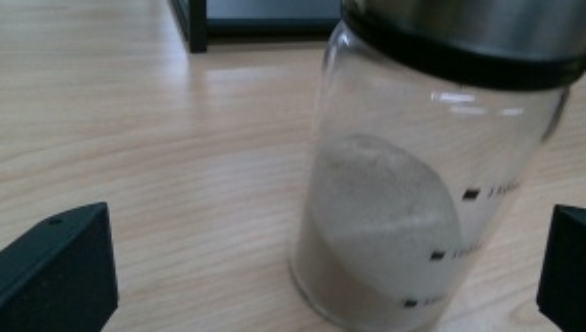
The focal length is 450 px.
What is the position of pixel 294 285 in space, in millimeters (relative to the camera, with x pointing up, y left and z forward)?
(-41, 0, 151)

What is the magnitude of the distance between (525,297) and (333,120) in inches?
4.10

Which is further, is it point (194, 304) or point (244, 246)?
point (244, 246)

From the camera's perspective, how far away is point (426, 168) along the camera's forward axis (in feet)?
0.330

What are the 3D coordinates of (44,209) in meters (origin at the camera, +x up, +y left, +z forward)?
(-0.016, 0.092, 0.163)

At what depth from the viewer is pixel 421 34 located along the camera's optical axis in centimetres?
8.7

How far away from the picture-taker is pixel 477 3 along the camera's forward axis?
0.080 metres

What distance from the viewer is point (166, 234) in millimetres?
161

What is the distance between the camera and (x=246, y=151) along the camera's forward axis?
0.665 feet

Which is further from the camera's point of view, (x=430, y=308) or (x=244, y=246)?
(x=244, y=246)

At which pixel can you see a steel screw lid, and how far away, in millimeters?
[481,7], 81 millimeters

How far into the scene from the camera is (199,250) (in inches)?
6.17

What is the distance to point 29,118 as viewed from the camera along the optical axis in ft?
0.666

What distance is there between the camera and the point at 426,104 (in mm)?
94

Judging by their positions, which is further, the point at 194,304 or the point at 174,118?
the point at 174,118

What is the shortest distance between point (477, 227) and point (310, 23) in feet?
0.702

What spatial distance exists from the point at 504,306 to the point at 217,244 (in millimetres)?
103
